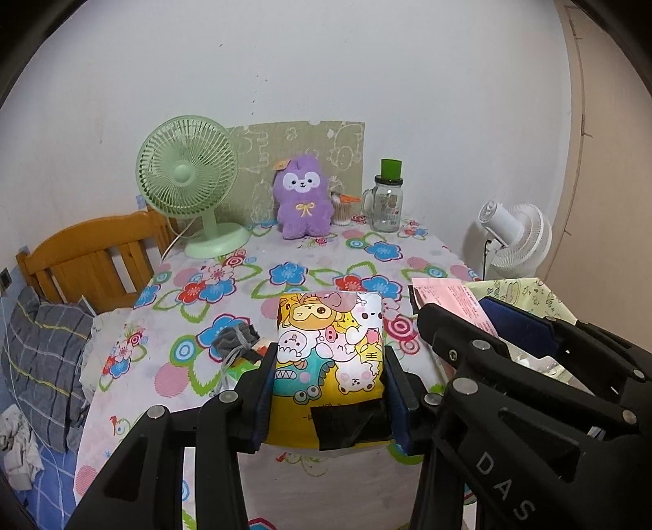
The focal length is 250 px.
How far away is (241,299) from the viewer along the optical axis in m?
0.421

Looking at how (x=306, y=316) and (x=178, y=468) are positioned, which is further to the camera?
(x=306, y=316)

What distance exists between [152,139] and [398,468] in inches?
24.77

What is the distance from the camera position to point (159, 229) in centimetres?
60.3

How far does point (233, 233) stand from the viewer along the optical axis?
0.596 m

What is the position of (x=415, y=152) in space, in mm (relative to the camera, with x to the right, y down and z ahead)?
(268, -408, 667)

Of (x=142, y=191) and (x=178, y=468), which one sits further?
(x=142, y=191)

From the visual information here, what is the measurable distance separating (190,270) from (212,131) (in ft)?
0.977

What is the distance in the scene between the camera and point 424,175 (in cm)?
71.4

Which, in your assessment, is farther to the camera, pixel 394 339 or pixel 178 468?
pixel 394 339

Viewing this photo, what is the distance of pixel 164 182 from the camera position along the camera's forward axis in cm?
38.0

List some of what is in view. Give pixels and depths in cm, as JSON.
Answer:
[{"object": "pink packet", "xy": [452, 301], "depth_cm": 13.0}, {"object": "yellow cartoon-print tissue pack", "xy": [330, 350], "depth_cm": 10.5}, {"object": "grey drawstring pouch", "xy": [234, 340], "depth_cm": 29.8}]

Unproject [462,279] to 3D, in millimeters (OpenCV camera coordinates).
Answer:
(278, -10, 467)

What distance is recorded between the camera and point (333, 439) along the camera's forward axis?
0.082 m

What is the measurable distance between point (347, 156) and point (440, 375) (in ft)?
1.997

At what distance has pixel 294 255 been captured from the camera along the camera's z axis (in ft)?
1.789

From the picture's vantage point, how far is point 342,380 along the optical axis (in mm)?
98

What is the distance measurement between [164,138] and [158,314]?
331 millimetres
